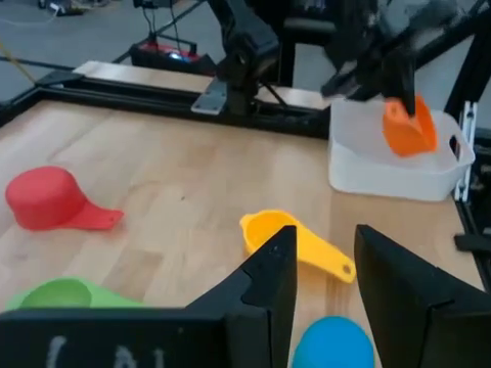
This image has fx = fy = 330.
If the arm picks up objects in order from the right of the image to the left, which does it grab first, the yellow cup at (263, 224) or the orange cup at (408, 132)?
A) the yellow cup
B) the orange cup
B
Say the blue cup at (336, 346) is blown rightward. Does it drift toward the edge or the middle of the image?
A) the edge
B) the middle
A
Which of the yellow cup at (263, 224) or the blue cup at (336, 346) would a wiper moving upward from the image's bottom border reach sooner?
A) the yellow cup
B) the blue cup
B
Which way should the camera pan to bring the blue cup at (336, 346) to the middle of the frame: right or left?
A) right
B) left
A
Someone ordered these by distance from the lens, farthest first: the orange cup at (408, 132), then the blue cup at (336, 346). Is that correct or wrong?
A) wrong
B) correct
B
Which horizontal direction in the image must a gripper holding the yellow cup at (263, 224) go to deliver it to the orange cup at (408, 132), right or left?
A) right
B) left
A
